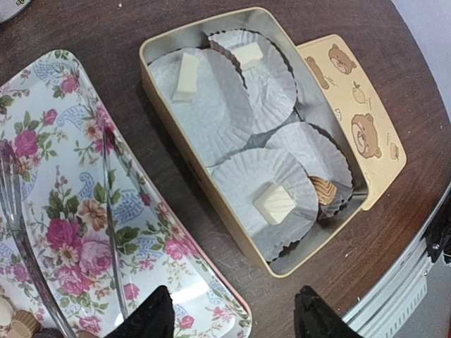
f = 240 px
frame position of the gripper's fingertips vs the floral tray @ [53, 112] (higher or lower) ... lower
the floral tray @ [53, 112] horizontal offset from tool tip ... 14.6 cm to the left
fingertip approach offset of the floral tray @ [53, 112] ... 9.4 cm
